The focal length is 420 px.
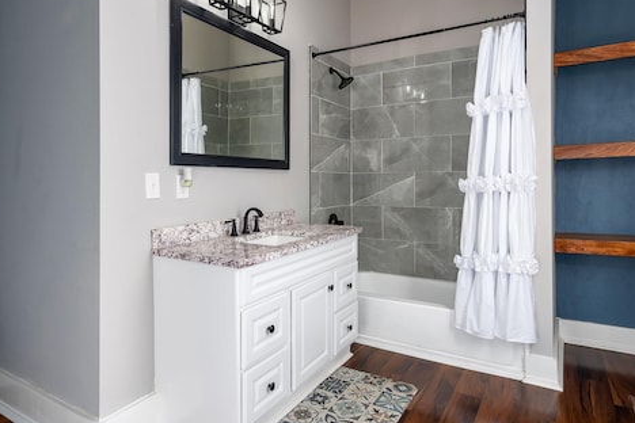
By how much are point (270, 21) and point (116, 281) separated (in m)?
1.75

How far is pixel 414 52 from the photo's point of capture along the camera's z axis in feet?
11.1

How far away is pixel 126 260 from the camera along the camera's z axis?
1810 millimetres

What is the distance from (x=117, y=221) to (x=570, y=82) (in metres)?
3.01

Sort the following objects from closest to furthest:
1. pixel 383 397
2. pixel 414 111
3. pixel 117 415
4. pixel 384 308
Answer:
pixel 117 415, pixel 383 397, pixel 384 308, pixel 414 111

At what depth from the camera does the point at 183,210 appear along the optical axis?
206 cm

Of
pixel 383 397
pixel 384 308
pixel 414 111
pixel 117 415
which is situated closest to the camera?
pixel 117 415

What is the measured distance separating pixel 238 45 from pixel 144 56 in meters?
0.64

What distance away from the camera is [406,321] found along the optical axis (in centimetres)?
279

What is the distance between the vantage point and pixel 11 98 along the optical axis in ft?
6.59

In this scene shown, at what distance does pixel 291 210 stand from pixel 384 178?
1.07 metres

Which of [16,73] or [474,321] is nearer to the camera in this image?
[16,73]

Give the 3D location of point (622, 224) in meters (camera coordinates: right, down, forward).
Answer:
(2.02, 0.08, 2.87)

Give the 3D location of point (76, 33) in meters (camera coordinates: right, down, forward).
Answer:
(-1.03, -0.76, 1.71)

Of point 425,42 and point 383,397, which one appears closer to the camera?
point 383,397

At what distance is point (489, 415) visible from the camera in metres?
2.13

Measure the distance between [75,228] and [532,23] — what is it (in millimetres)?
2569

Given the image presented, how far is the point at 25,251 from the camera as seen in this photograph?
201 cm

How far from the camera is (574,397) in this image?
230 centimetres

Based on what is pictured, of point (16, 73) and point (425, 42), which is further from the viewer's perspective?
point (425, 42)

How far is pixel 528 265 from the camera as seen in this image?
2.35m

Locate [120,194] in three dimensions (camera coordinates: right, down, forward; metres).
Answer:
(-0.84, -0.08, 1.75)

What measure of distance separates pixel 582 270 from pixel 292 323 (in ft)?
7.19
